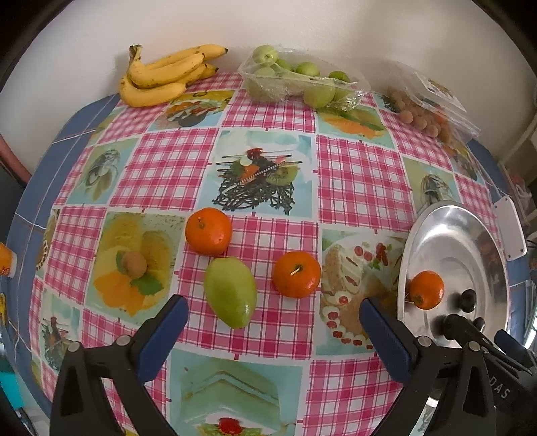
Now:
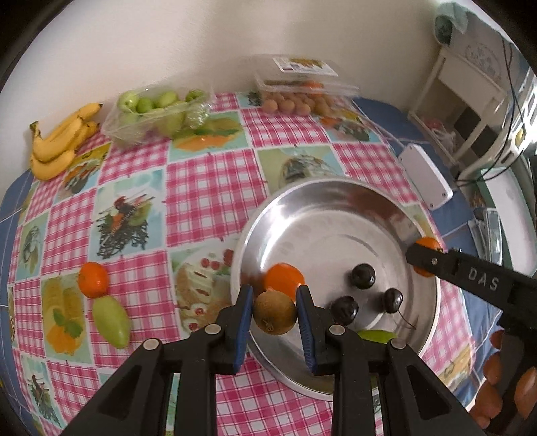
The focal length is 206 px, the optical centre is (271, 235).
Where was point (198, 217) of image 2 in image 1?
[353, 201]
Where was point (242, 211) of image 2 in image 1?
[393, 210]
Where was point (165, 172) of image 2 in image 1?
[315, 142]
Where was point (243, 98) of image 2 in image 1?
[378, 98]
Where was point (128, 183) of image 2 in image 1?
[266, 137]
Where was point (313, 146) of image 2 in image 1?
[442, 170]
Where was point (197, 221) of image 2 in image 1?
[352, 204]
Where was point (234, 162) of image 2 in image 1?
[384, 159]
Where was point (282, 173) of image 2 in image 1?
[422, 187]
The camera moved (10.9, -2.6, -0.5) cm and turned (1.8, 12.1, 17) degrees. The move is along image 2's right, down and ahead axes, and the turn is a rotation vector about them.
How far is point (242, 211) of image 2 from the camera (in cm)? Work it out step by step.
Match in image 1: (393, 210)
Lens distortion: too large to triangulate
Depth by eye ≈ 22.5 cm
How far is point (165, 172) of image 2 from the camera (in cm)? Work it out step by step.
Match in image 1: (315, 142)
Lens distortion: too large to triangulate
Depth by eye ≈ 23.6 cm
